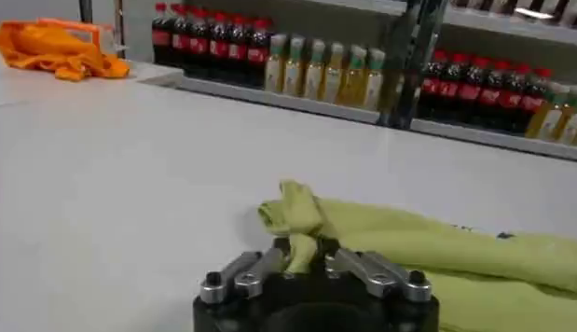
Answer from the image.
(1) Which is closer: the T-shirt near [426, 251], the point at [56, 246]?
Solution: Pretty sure it's the point at [56, 246].
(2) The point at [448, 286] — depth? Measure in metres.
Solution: The camera is 0.220 m from the point at [448, 286].
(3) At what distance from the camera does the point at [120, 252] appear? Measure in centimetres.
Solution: It's 19.1 cm away.
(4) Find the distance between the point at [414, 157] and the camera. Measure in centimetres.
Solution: About 47.4 cm.
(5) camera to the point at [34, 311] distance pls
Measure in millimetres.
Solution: That's 146 mm.
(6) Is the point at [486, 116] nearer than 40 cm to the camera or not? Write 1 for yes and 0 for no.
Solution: 0
